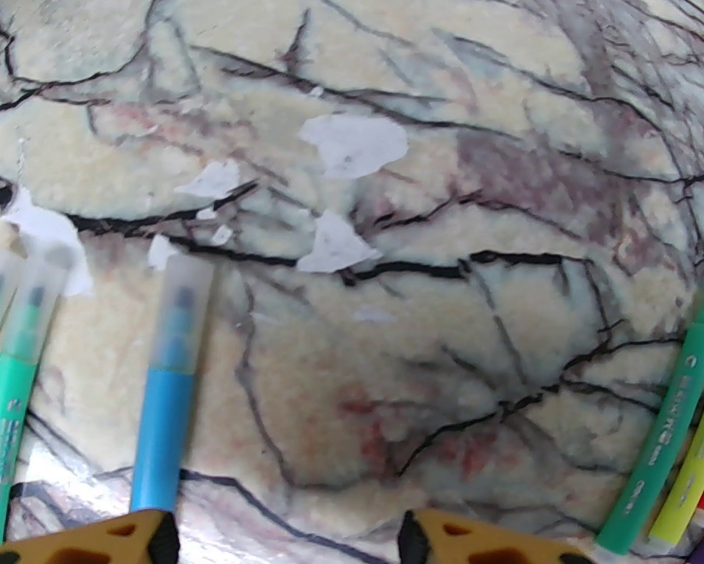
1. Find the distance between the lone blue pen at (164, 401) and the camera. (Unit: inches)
5.5
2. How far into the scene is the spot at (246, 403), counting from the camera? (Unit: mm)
152
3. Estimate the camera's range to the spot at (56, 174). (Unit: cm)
15.7
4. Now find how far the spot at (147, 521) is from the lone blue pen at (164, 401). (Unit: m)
0.066
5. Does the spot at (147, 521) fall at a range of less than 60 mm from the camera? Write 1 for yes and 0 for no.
0
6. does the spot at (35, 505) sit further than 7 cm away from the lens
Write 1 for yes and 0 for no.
1
